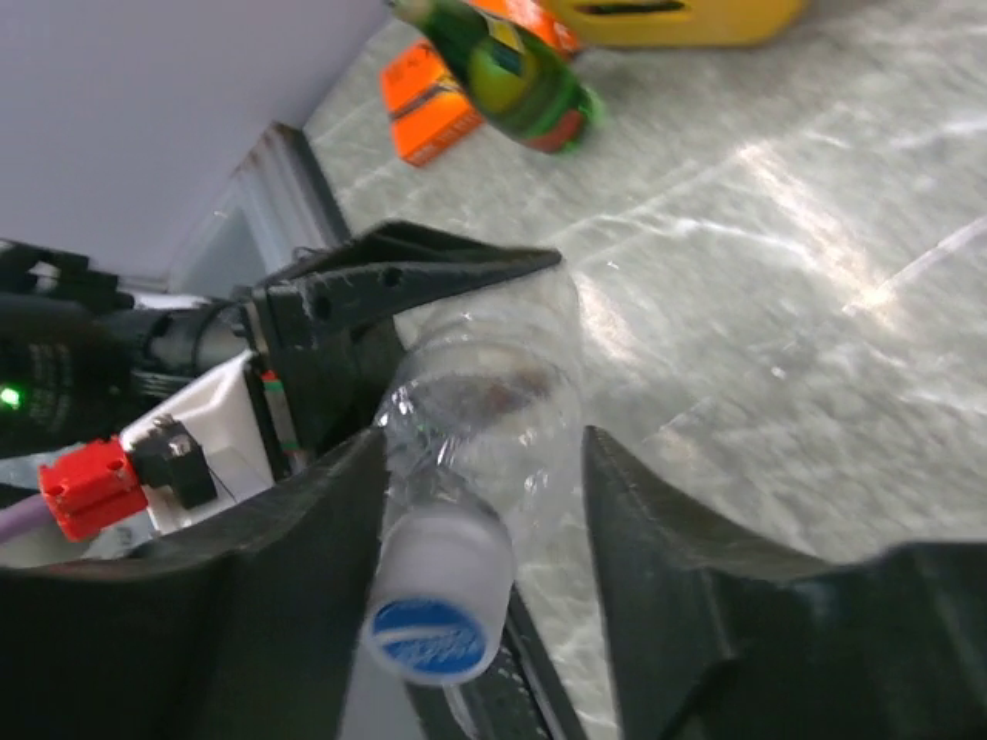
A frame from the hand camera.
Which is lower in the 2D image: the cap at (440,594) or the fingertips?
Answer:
The cap at (440,594)
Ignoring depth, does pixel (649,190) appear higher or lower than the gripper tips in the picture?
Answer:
Higher
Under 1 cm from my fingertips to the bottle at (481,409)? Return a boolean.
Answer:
False
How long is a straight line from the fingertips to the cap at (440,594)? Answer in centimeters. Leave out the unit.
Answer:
4.0
